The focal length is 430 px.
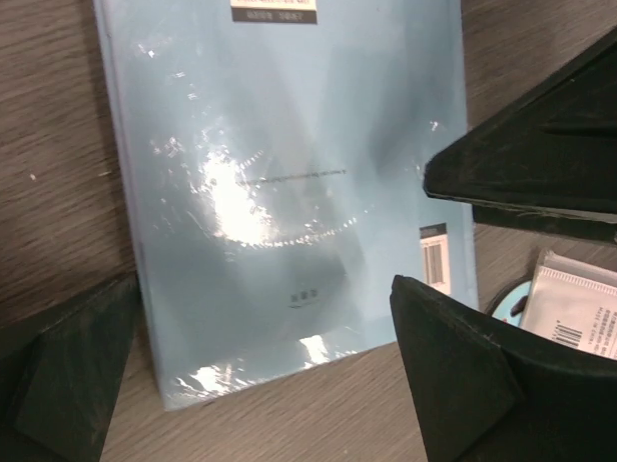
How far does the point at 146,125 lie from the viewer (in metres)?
0.133

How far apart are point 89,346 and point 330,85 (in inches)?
4.67

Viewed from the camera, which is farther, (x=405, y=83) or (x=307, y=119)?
(x=405, y=83)

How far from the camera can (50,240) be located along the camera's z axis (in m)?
0.134

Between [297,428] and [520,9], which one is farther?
[520,9]

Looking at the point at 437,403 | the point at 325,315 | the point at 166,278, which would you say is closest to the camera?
the point at 437,403

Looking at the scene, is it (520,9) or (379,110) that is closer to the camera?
(379,110)

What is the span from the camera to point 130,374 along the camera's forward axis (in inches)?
5.91

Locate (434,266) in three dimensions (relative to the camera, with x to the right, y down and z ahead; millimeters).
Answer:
(54, 16, 194)

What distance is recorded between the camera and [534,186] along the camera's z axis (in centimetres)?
13.3

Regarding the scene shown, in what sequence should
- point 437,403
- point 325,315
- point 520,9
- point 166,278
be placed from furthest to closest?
point 520,9 > point 325,315 > point 166,278 > point 437,403

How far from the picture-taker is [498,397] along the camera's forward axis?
84 mm

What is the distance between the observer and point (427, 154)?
187 mm

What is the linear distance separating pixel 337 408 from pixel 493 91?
16.9cm

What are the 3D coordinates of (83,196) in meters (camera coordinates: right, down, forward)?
(-0.075, -0.012, 0.138)

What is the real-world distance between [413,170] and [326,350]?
0.082 meters

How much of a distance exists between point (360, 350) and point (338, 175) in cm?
7.3

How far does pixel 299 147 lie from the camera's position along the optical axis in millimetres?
158

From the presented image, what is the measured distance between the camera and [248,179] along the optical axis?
150mm

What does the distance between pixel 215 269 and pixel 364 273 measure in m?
0.061

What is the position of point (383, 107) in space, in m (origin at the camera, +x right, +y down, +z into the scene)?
(0.029, -0.049, 0.174)

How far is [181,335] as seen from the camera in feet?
0.479

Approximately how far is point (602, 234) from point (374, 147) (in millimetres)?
103
